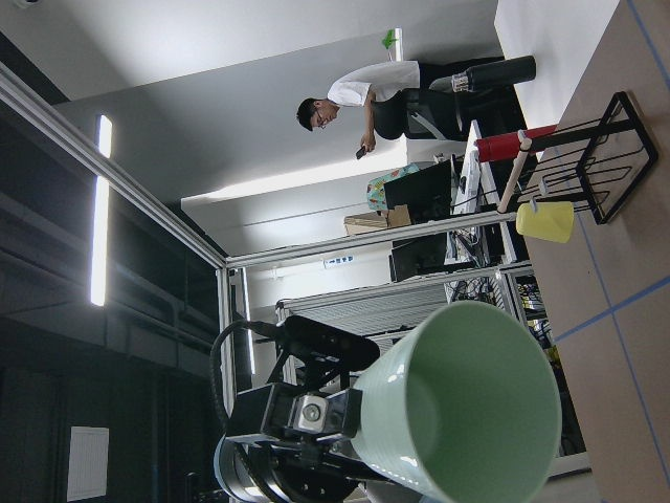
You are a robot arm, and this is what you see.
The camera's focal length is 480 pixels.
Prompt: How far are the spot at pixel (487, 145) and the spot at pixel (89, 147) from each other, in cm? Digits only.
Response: 96.0

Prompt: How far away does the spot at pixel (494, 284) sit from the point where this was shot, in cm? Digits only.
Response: 206.9

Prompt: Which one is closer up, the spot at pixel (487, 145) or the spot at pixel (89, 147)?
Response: spot at pixel (89, 147)

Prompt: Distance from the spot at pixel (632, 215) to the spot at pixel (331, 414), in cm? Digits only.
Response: 74.3

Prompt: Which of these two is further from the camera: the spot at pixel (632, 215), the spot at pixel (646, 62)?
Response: spot at pixel (632, 215)

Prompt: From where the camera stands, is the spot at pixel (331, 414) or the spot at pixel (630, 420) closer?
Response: spot at pixel (331, 414)

